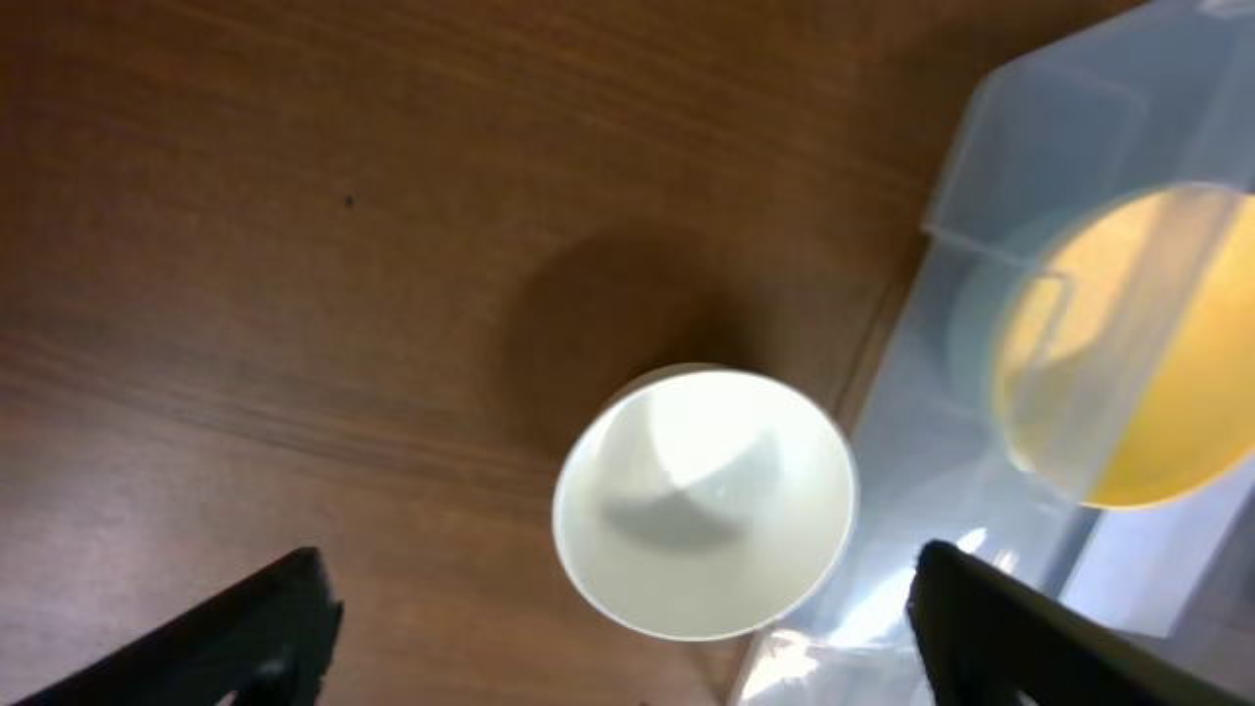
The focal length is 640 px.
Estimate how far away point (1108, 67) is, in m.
0.255
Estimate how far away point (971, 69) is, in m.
0.254
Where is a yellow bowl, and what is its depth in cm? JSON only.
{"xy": [1187, 442], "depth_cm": 25.1}
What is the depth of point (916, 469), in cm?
30.4
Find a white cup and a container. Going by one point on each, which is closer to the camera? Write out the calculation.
White cup: pixel (708, 491), depth: about 29.8 cm
Container: pixel (1108, 120), depth: about 26.0 cm
Comparison: 26.0 < 29.8
Closer: container
